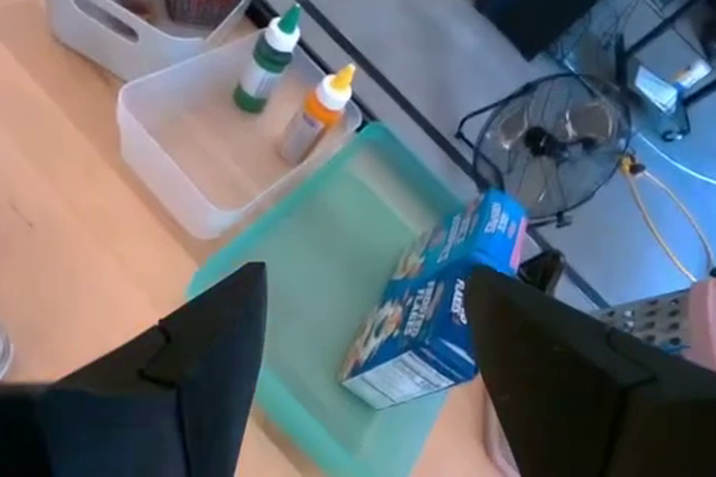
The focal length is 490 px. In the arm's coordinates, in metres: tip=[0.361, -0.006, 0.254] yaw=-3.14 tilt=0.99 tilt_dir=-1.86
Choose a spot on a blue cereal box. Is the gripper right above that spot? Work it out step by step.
Blue cereal box: at (441, 304)
Spot straight below the gripper: (171, 436)
Error right in the image ≈ 0.141 m
Error up in the image ≈ 0.073 m
Image right, in the arm's axes = (cos(yaw), sin(yaw)) = (cos(-3.14), sin(-3.14)) = (-1.000, -0.002)
Image up, in the arm's axes = (-sin(yaw), cos(yaw)) = (0.002, -1.000)
Move = error right * image right + error up * image up = 0.141 * (-1.000, -0.002) + 0.073 * (0.002, -1.000) = (-0.141, -0.073) m
New position = tip + move = (0.361, -0.006) + (-0.141, -0.073) = (0.220, -0.079) m
Length of the move = sqrt((-0.141)^2 + (-0.073)^2) = 0.159 m
Lined up (within 0.02 m)? 0.159 >= 0.02, so no
